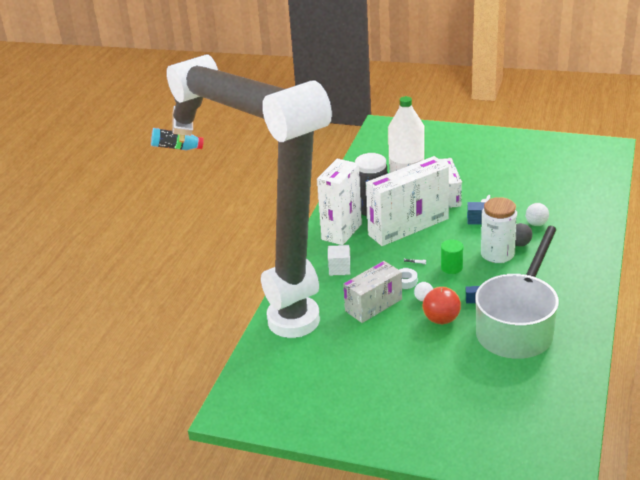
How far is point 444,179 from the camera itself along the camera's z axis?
7.941ft

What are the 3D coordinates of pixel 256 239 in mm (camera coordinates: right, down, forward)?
(-257, -2, 3961)

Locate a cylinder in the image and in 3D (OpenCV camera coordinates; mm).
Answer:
(451, 256), at (305, 38, 2275)

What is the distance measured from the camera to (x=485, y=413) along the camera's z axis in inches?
75.93

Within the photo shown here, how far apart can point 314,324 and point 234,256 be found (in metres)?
1.749

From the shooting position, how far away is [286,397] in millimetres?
2001

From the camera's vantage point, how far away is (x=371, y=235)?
8.023 feet

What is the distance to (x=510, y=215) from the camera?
88.80 inches

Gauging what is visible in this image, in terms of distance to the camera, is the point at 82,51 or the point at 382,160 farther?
the point at 82,51

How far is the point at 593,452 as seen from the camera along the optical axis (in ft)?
6.000

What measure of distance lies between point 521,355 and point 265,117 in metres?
0.738

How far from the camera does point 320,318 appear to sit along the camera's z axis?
2202mm

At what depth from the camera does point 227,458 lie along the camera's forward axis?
3000 mm

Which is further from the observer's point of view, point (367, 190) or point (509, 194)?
point (509, 194)

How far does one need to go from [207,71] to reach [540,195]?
3.119 feet

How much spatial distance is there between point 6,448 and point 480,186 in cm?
169.8

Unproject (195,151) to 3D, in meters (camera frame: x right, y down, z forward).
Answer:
(-0.583, -0.415, 4.590)

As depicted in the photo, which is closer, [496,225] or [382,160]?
[496,225]
